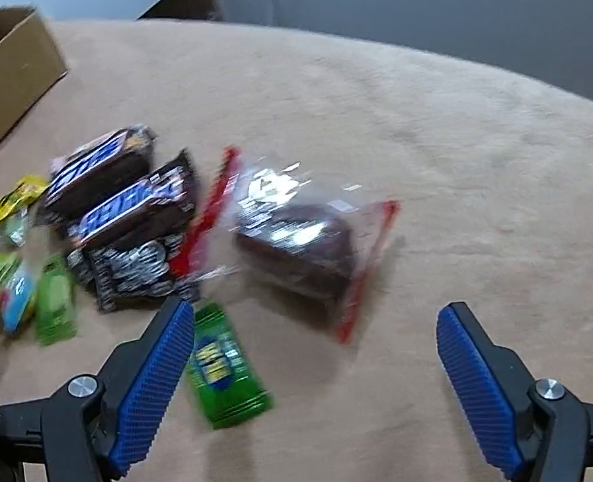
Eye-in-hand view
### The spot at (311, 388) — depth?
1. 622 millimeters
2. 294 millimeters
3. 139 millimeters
3

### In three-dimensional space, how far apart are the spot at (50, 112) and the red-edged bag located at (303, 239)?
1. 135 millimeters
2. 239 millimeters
2

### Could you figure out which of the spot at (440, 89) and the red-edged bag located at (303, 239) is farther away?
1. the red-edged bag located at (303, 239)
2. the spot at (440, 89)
2

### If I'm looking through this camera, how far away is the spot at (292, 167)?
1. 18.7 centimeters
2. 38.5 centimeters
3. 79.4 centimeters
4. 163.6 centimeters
1

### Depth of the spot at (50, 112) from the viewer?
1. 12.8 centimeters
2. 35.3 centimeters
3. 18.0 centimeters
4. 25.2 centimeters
4

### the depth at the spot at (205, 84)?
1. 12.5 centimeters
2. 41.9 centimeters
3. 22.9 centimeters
3

